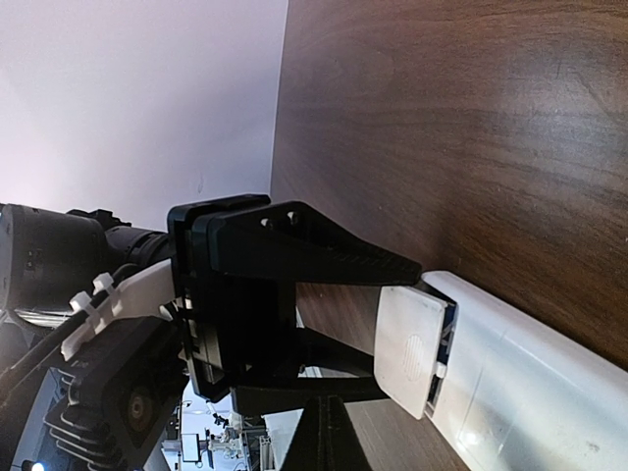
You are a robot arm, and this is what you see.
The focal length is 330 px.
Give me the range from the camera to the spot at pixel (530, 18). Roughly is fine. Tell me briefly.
Approximately 3 inches.
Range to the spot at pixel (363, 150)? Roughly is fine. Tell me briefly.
8 inches.
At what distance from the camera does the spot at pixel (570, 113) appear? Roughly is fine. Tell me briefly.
3 inches from the camera.
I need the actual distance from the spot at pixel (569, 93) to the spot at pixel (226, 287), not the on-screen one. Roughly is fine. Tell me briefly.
About 6 inches, straight-line.
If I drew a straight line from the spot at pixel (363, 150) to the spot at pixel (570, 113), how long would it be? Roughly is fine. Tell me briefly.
Close to 6 inches.
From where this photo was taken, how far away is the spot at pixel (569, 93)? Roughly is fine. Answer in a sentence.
I'd say 3 inches.
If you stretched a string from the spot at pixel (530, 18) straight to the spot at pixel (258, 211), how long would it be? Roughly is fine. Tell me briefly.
5 inches or so.
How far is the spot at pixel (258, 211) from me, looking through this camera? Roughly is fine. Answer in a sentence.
I'd estimate 5 inches.
